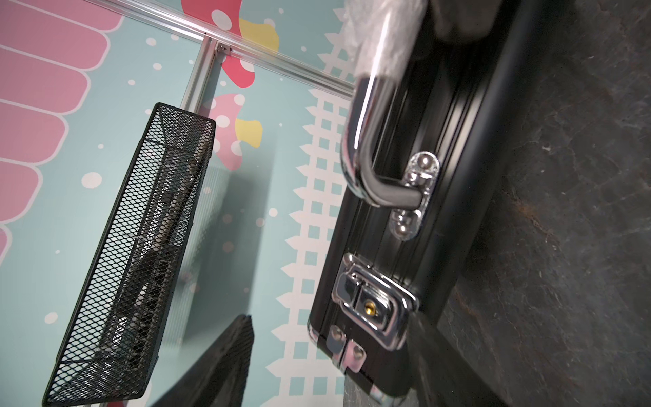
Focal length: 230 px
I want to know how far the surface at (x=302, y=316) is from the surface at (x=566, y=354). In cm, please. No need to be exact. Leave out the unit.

44

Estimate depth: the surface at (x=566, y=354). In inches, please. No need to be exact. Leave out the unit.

7

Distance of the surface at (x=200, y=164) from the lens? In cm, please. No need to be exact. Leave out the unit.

37

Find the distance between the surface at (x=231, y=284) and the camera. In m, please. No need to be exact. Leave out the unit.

0.48

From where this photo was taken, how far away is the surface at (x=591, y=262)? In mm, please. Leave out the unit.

168

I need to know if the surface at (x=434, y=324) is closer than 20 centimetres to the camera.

yes

